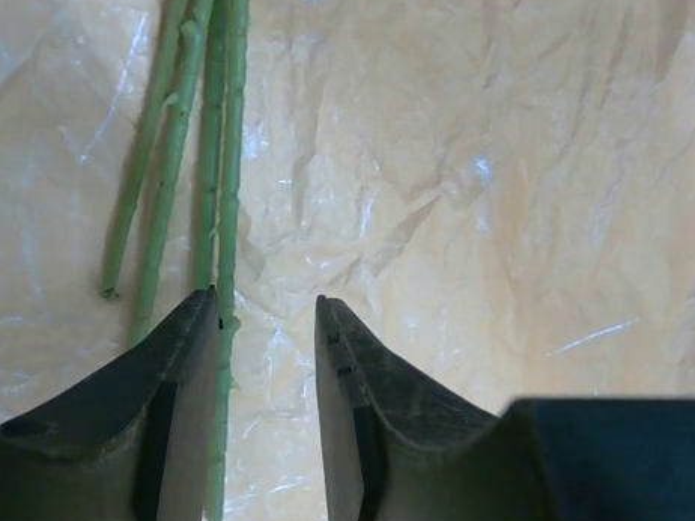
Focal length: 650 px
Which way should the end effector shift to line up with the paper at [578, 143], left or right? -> Right
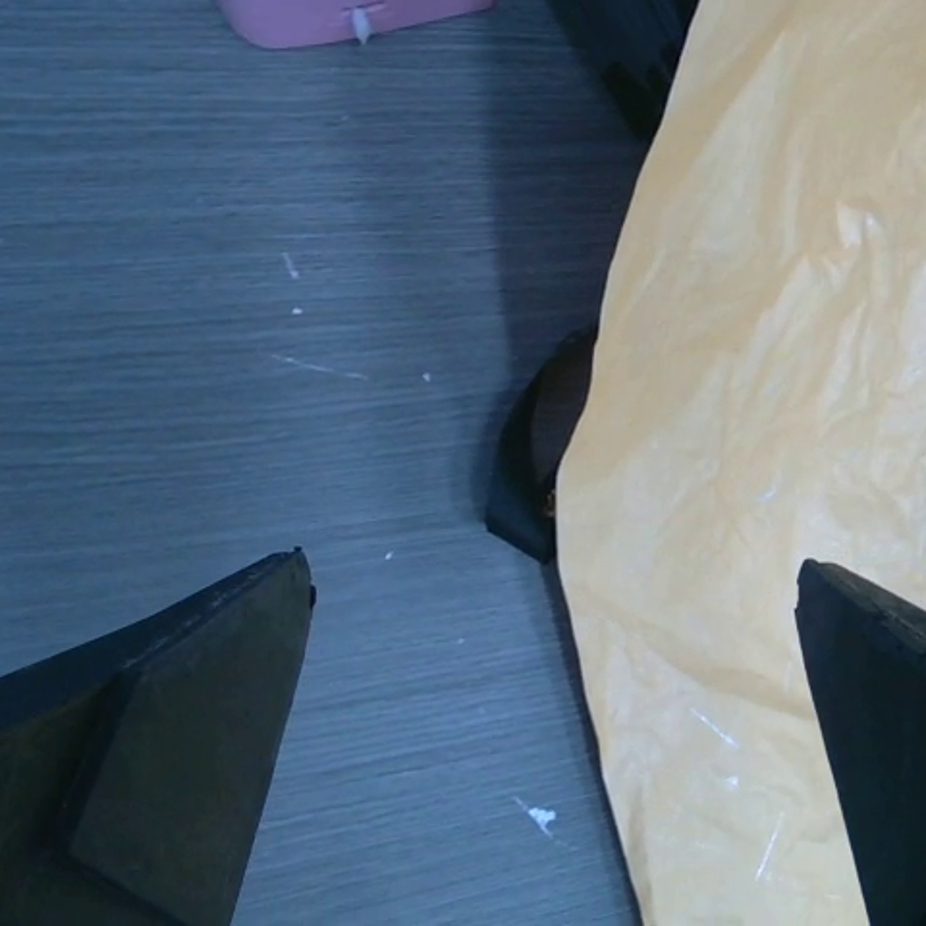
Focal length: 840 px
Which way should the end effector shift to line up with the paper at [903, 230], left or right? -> Right
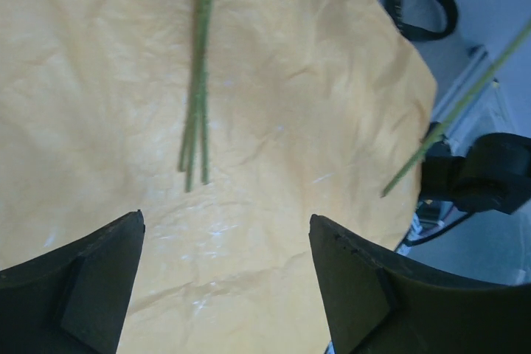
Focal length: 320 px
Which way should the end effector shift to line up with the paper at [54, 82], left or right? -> Left
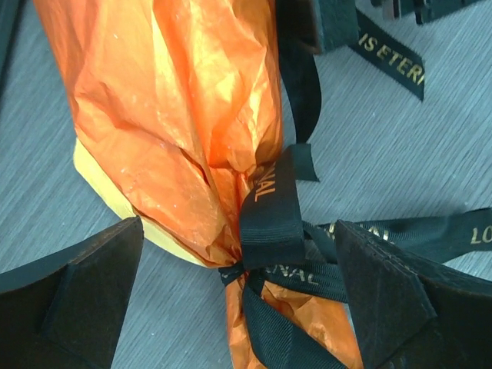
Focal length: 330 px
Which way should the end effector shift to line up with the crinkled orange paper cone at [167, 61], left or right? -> Left
